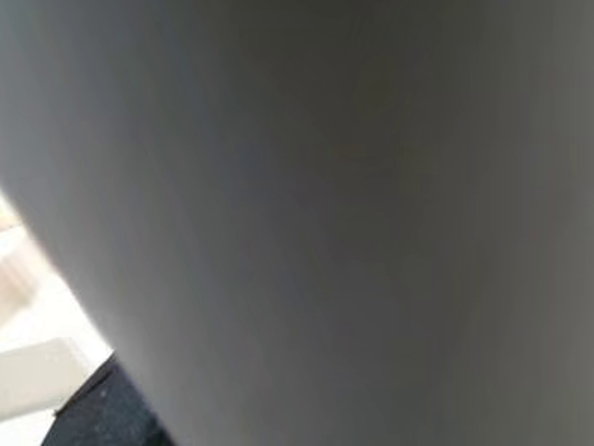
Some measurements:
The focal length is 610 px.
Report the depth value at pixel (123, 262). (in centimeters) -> 5.1
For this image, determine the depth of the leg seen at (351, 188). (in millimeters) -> 42
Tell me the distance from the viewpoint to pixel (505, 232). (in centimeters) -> 4.4
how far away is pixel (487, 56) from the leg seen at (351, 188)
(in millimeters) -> 12
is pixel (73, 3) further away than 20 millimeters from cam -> yep
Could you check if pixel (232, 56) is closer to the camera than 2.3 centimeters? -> nope
